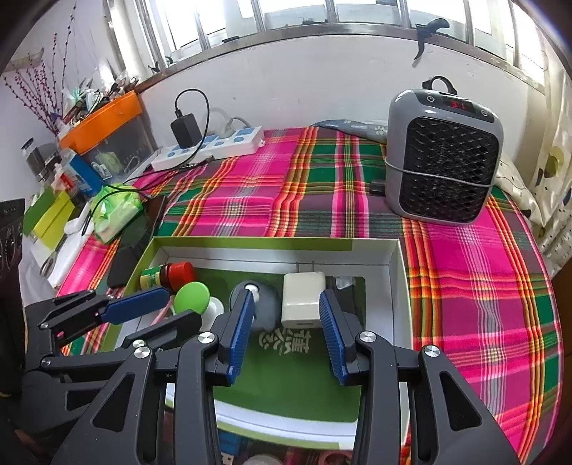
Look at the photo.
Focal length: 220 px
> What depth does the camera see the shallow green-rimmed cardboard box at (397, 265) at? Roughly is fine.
148 mm
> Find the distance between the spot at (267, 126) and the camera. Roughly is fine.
436 mm
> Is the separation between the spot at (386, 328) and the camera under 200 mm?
yes
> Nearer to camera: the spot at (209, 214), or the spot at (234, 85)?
the spot at (209, 214)
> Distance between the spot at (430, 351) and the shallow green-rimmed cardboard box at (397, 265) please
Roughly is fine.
95 mm
